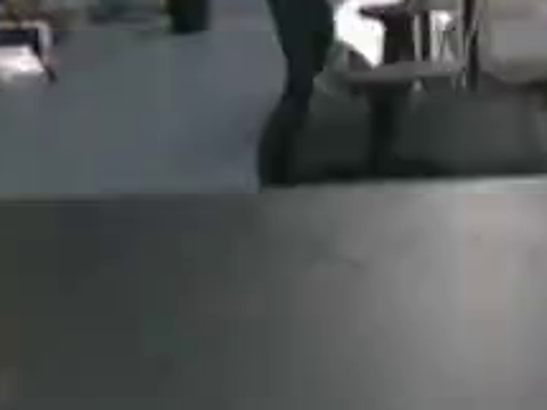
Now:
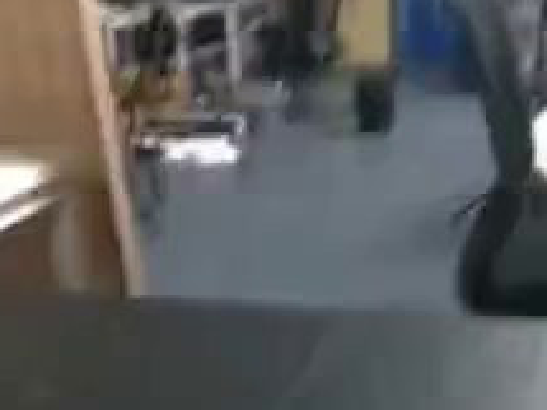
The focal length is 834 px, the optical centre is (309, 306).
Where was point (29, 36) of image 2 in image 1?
out of view
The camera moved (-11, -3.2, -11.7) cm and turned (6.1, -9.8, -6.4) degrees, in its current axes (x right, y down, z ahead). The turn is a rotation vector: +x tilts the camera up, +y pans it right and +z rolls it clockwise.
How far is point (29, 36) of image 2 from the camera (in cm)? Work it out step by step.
In image 1: out of view, so can't triangulate
Estimated depth ≈ 142.1 cm
